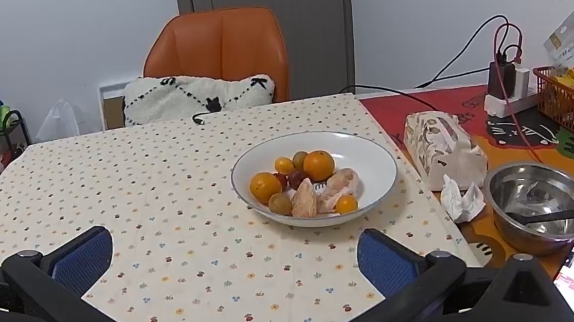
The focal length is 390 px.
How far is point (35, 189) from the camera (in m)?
0.58
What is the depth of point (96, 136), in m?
0.76
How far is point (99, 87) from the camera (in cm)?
193.6
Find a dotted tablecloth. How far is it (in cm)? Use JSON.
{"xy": [171, 210], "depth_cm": 48.5}
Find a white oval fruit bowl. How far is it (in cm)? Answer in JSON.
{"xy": [371, 154], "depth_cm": 48.1}
